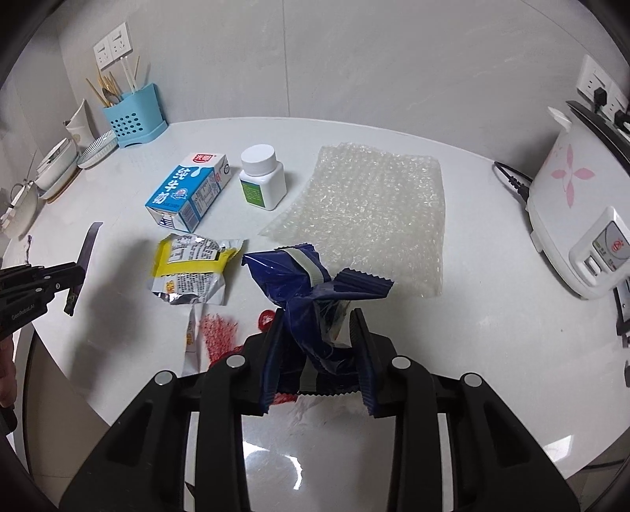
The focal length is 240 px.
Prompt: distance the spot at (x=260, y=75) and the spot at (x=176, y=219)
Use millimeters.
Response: ~308 millimeters

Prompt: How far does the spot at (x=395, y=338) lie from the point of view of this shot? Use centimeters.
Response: The camera is 19.7 centimeters from the spot at (x=395, y=338).

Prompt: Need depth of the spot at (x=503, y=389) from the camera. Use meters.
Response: Somewhere near 0.159 meters.

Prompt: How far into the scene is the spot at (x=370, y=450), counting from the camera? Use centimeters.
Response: 14.4 centimeters or so.

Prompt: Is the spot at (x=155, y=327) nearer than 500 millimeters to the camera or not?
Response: yes

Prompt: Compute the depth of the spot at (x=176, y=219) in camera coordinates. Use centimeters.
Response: 24.0 centimeters or so.

